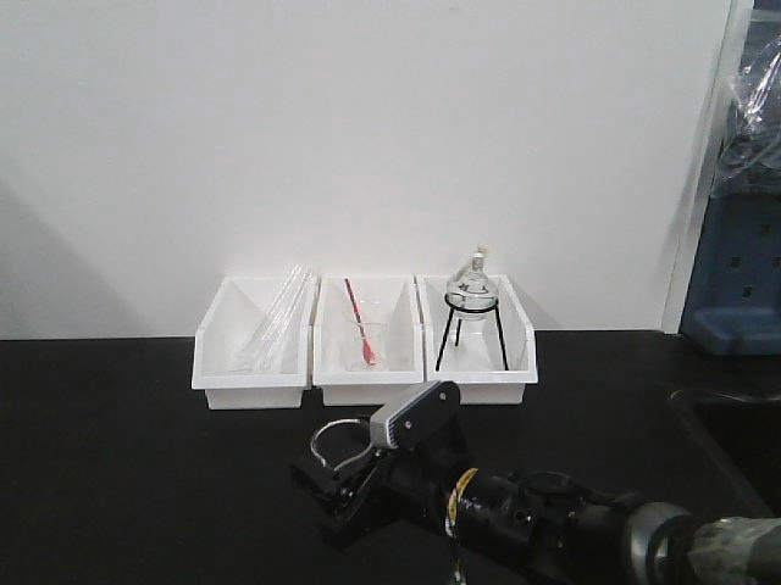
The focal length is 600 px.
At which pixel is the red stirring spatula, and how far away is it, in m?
(370, 357), 0.954 m
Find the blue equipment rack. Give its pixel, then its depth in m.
(737, 312), 1.028 m
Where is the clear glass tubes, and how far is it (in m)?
(270, 355), 0.966 m
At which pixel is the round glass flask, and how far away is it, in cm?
(472, 294), 91.5 cm
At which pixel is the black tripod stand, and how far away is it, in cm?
(497, 304), 96.8 cm
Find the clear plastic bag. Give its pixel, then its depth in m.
(749, 155), 0.859 m
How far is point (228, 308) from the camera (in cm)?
99.0
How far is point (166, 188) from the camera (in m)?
0.947
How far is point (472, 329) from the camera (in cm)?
104.1
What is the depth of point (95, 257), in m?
0.993
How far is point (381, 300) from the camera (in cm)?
101.7
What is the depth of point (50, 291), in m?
1.004
